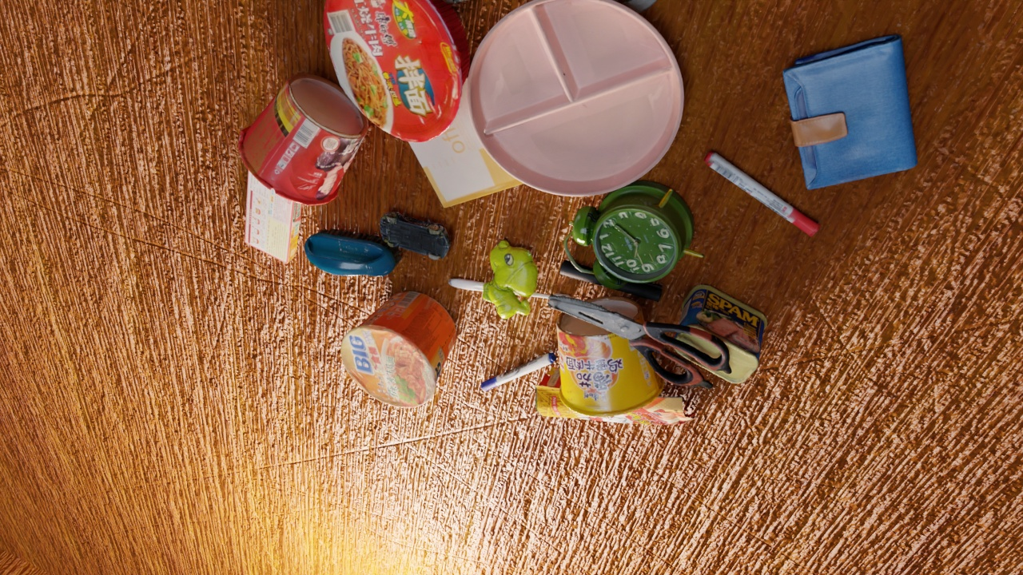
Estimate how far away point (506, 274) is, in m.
0.961
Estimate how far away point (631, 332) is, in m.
0.849
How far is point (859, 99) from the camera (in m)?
0.692
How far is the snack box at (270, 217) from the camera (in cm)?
107.2
